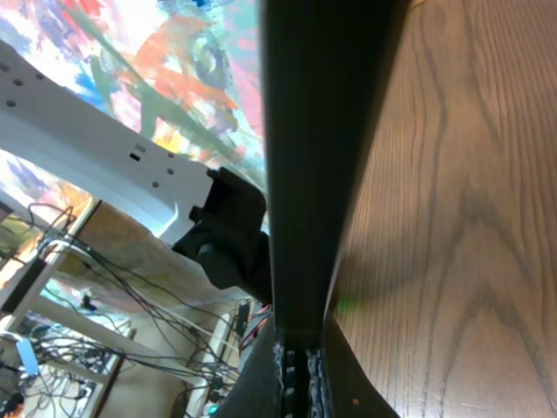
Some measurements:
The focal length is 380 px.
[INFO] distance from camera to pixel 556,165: 0.315 m
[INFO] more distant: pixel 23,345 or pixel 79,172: pixel 23,345
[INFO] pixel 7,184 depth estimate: 1.392 m
